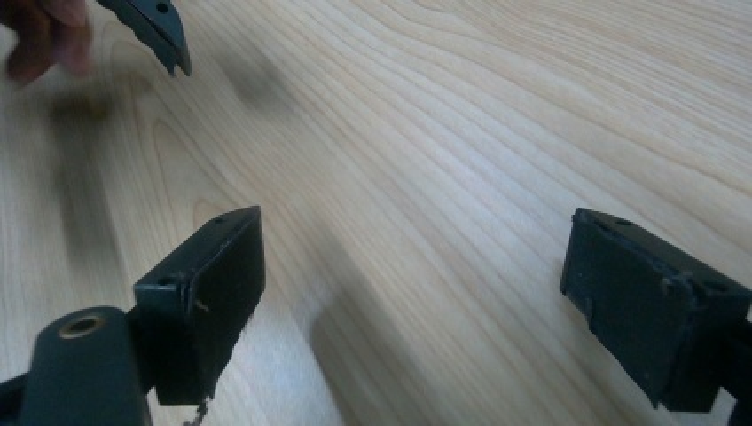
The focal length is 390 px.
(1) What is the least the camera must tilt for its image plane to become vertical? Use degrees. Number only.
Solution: 58
